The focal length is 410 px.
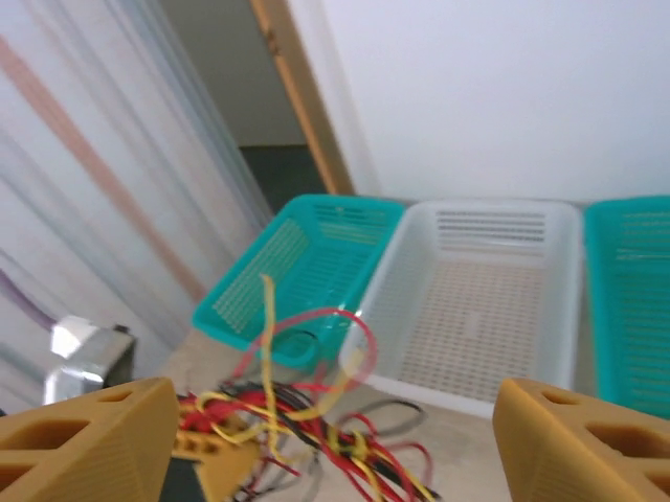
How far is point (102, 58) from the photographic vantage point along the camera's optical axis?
68.7 cm

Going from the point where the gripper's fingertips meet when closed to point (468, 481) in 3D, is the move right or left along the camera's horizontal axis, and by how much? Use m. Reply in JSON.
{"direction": "right", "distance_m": 0.159}

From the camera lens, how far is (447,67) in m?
0.63

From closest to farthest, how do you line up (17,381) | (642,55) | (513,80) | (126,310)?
(642,55) < (513,80) < (17,381) < (126,310)

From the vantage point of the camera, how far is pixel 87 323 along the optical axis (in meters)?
0.25

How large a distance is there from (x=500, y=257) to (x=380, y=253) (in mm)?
206

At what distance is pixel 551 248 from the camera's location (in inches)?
24.98

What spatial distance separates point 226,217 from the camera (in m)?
0.96

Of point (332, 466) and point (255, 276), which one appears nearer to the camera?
point (332, 466)

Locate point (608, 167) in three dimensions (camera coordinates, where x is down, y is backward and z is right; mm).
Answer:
(-122, -619, 418)

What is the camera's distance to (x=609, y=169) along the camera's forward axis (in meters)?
0.62

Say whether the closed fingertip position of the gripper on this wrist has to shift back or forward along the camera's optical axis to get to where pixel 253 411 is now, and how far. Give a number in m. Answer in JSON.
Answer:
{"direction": "forward", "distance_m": 0.156}

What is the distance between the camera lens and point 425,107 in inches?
27.59

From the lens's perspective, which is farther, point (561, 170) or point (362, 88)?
point (362, 88)

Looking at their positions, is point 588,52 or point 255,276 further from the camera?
point 255,276

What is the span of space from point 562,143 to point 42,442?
2.348 feet

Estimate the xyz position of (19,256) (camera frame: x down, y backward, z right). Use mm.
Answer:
(13, -626, -480)

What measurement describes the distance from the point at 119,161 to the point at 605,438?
2.667ft

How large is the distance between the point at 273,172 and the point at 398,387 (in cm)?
239.4

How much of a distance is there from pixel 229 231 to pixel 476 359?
2.048ft

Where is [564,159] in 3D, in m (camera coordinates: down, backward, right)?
(-0.140, -0.645, 0.366)

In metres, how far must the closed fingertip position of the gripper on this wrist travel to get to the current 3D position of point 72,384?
0.19

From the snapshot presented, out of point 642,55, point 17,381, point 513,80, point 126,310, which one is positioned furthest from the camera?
point 126,310

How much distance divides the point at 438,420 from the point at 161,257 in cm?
60.0

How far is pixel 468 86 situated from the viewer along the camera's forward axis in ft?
2.09

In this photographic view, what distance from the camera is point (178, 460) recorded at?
0.23 metres

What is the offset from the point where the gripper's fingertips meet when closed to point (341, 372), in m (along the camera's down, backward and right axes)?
(0.159, -0.544, 0.014)
